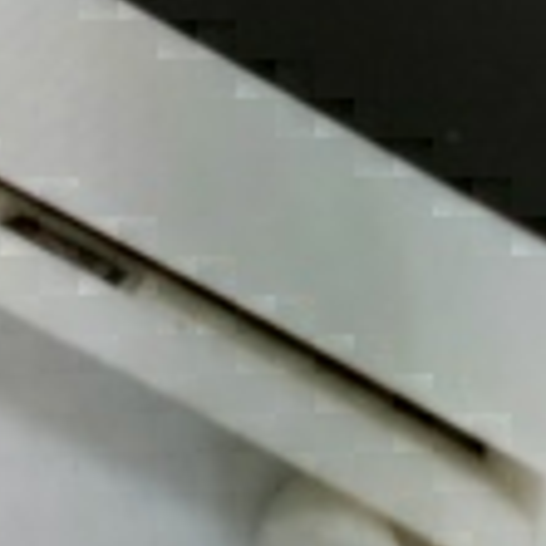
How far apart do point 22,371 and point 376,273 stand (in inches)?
2.68

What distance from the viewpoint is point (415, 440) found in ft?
0.422

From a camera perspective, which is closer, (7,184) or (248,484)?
(7,184)

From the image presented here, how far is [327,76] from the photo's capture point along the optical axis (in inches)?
6.01

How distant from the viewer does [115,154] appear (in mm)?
124

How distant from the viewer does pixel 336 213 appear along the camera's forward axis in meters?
0.125

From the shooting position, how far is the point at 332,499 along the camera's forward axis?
128mm

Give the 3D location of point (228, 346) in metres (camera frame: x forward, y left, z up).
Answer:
(0.125, 0.007, -0.007)

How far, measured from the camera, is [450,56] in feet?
0.503

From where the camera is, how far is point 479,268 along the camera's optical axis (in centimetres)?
12.7

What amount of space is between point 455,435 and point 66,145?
0.070 metres

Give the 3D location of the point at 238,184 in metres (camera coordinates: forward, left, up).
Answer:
(0.124, 0.005, 0.008)

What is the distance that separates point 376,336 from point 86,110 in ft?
0.166

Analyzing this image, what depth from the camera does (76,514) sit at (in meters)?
0.150

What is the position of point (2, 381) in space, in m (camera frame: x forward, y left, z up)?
(0.149, 0.050, -0.011)

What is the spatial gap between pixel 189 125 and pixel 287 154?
0.016m

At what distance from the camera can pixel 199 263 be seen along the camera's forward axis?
0.125 metres

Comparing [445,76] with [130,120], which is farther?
[445,76]

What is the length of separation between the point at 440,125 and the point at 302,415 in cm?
5.0

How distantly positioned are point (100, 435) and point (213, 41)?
4.7 cm
